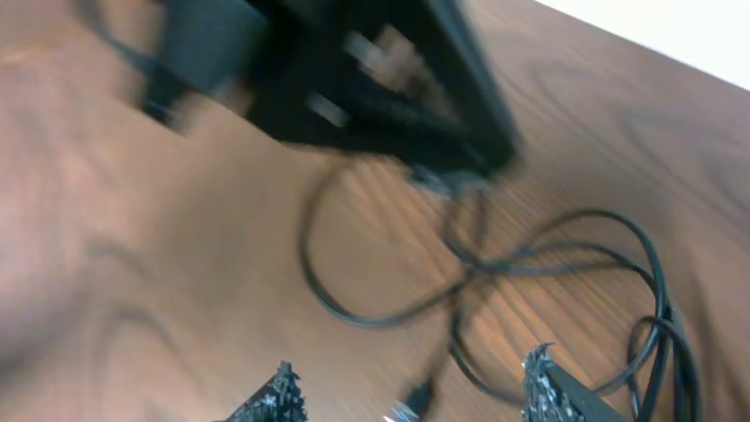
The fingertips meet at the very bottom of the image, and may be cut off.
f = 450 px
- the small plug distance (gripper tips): 21 centimeters
